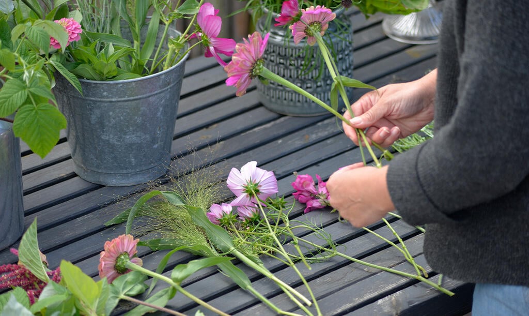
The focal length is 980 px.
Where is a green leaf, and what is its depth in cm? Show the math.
Pixel: (32, 252)
Opposite edges: (27, 228), (39, 277)
Span in the image = √((39 - 27)² + (277 - 228)²) = 50 px
Real span ≈ 8.0 cm
Depth = focal length · real span / span in the image = 980 · 8.0 / 50 = 156.8 cm
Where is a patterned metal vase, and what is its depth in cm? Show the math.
Pixel: (304, 67)
Opposite edges: (264, 106), (350, 21)
Span in the image = √((350 - 264)² + (106 - 21)²) = 121 px
Real span ≈ 26.3 cm
Depth = focal length · real span / span in the image = 980 · 26.3 / 121 = 213.0 cm
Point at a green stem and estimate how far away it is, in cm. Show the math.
Pixel: (173, 285)
Opposite edges: (127, 262), (228, 315)
Span in the image = √((228 - 127)² + (315 - 262)²) = 114 px
Real span ≈ 17.8 cm
Depth = focal length · real span / span in the image = 980 · 17.8 / 114 = 153.0 cm
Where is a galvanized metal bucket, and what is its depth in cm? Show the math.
Pixel: (122, 126)
Opposite edges: (71, 155), (180, 89)
Span in the image = √((180 - 71)² + (155 - 89)²) = 127 px
Real span ≈ 24.1 cm
Depth = focal length · real span / span in the image = 980 · 24.1 / 127 = 186.0 cm
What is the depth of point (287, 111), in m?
2.184
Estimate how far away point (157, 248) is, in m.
1.704
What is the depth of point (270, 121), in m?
2.167
